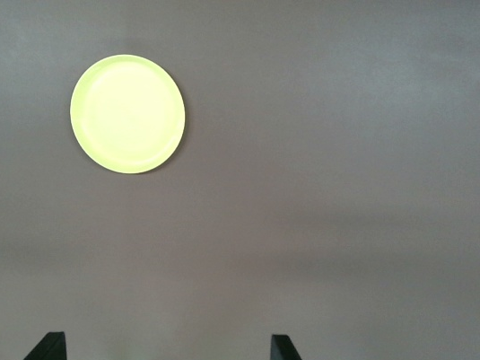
The yellow plate width? In m, please. Answer in JSON.
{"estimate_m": 0.19}
What's the distance to the yellow plate from the camera position? In m, please. Answer in JSON.
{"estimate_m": 0.57}
